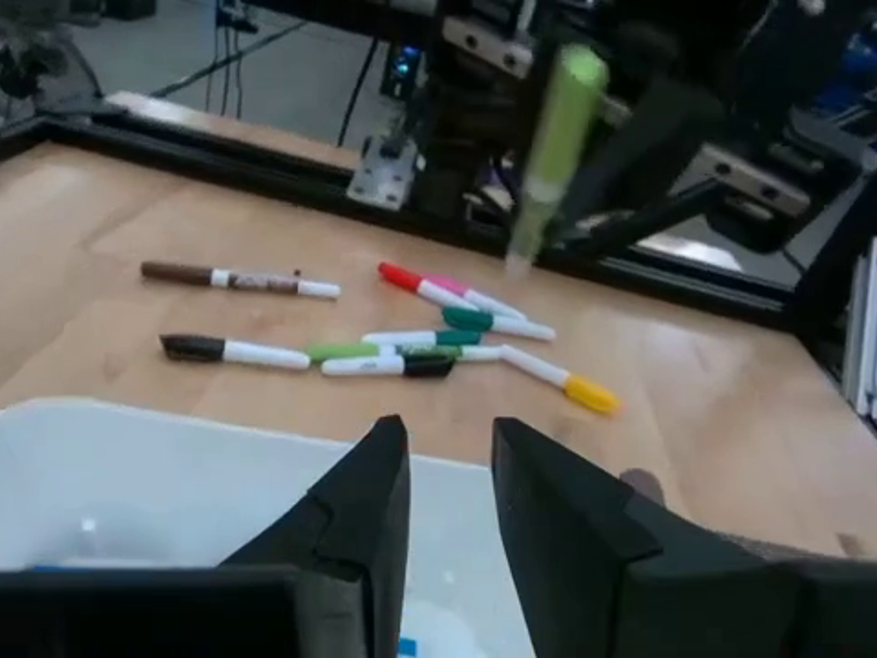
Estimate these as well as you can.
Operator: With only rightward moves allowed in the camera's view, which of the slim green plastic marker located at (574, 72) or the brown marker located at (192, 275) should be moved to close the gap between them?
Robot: The brown marker
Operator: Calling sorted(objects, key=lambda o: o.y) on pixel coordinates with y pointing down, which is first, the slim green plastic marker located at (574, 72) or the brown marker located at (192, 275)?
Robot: The slim green plastic marker
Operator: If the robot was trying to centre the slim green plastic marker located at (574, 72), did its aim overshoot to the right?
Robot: No
